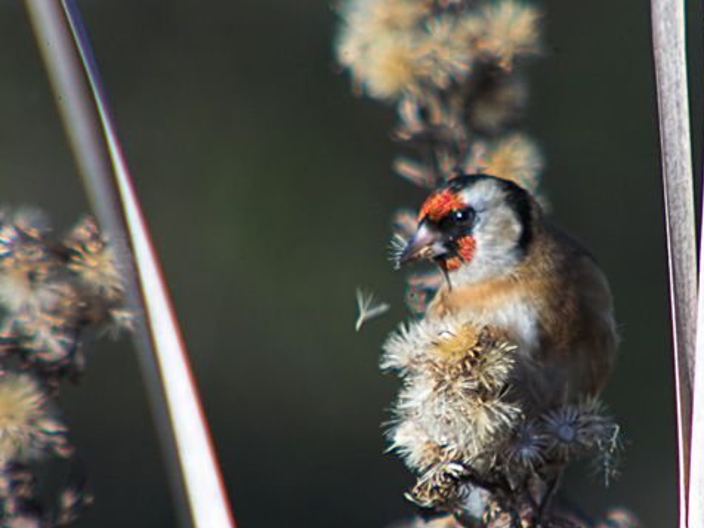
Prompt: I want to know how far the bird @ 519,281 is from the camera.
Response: 36.9 centimetres

